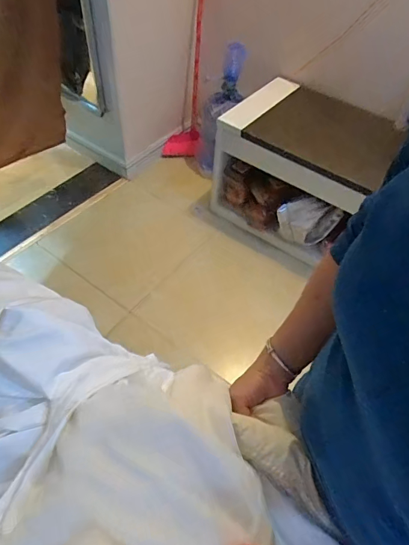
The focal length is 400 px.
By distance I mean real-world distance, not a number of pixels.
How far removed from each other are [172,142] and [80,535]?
213.6cm

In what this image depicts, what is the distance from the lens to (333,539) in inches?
18.48

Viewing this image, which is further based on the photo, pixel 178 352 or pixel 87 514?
pixel 178 352

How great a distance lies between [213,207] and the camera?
1.933m

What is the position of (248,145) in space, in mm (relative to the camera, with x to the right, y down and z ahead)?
(182, -529, 1675)

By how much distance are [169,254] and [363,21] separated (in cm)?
128.2

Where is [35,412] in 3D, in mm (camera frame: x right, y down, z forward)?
(-247, 205, 584)

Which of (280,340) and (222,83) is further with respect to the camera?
(222,83)

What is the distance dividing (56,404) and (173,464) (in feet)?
0.745

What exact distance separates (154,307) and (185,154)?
3.410ft

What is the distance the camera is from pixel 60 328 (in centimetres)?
65.6

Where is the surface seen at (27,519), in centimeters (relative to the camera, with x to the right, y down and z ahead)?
(-19.5, 27.3, 44.3)

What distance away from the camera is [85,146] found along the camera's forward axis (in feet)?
6.778

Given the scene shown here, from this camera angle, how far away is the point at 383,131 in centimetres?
181.9

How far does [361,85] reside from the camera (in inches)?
69.05

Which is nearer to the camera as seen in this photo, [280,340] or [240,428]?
[240,428]

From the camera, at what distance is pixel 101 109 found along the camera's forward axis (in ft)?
6.621

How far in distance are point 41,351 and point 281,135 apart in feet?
4.908

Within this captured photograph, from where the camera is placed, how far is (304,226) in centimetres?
180.3

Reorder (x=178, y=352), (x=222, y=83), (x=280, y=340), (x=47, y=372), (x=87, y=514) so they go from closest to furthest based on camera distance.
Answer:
(x=87, y=514) → (x=280, y=340) → (x=47, y=372) → (x=178, y=352) → (x=222, y=83)

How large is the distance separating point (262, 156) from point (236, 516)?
4.898ft

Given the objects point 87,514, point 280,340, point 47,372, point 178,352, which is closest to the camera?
point 87,514

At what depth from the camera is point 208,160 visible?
2.305 metres
